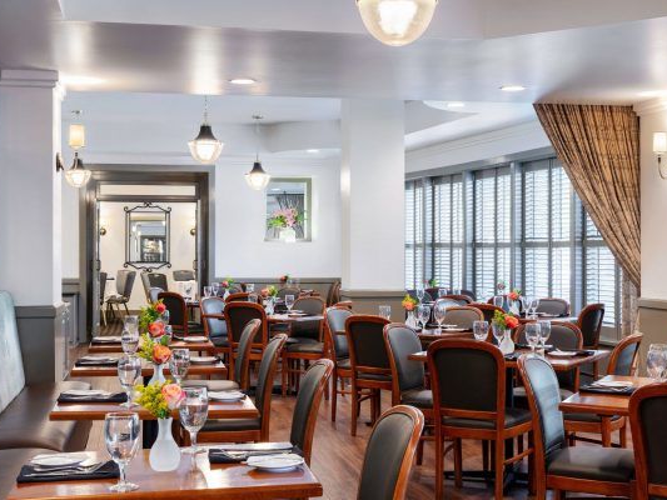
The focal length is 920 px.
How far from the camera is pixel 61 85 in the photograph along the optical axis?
6616mm

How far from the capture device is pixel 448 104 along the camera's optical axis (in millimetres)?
9012

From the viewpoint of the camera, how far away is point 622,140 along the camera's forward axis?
301 inches

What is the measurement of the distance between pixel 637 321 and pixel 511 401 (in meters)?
2.77

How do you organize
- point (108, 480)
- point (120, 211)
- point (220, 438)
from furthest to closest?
point (120, 211)
point (220, 438)
point (108, 480)

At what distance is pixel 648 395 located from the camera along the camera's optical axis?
328cm

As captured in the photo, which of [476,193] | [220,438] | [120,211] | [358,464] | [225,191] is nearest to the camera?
[220,438]

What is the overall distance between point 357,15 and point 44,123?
2.48m

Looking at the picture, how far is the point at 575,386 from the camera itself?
5757 millimetres

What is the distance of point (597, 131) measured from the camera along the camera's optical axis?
7.66 metres

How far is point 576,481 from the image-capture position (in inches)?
150

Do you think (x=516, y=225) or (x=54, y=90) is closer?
(x=54, y=90)

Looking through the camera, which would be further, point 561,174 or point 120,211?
point 120,211

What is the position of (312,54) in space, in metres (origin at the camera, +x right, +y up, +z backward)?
(-0.13, 1.23, -5.75)

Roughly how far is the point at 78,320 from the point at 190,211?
520 centimetres

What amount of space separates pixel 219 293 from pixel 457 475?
6652 millimetres

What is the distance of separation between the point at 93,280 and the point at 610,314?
742 centimetres

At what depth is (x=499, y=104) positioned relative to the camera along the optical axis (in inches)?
347

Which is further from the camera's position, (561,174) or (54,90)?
(561,174)

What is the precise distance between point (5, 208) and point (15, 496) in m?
4.22

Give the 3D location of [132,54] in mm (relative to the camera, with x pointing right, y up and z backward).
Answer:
(-1267, 1231, -5766)

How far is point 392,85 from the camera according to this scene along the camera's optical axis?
677cm

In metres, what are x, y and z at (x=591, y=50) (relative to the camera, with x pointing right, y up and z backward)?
(1.60, 1.24, -5.69)
